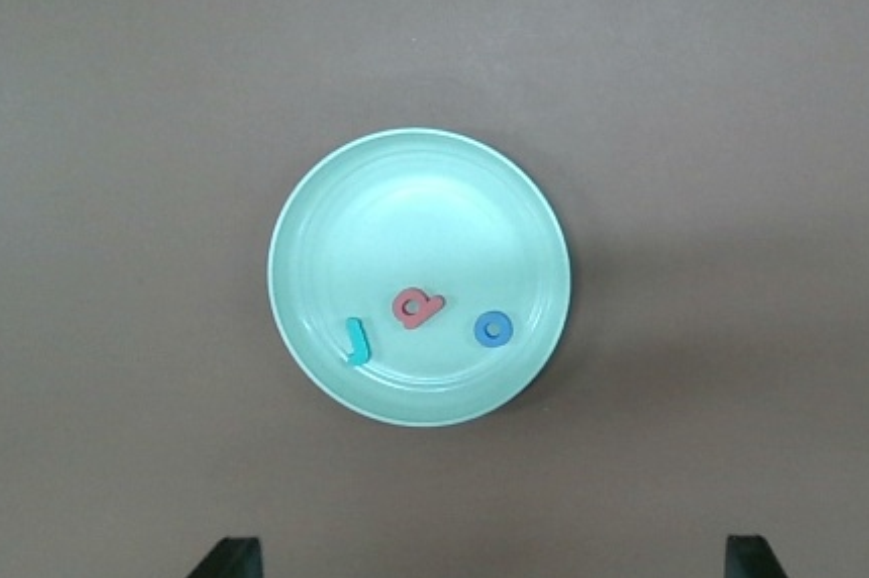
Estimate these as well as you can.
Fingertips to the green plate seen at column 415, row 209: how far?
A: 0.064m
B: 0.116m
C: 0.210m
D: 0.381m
D
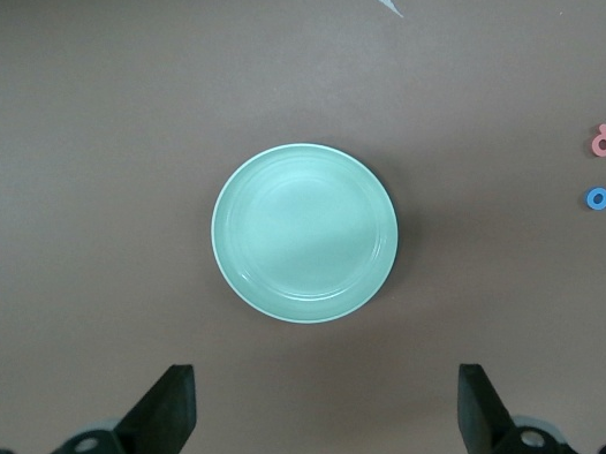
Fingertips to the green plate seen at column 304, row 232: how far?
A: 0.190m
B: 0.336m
B
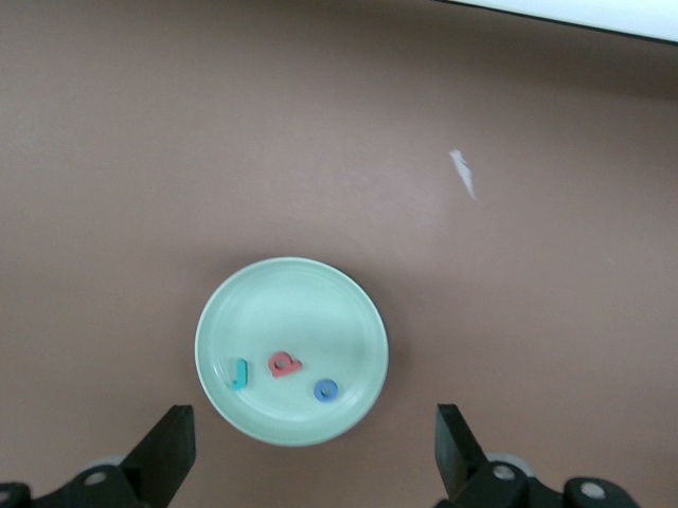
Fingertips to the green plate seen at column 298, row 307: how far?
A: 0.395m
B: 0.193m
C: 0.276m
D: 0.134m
C
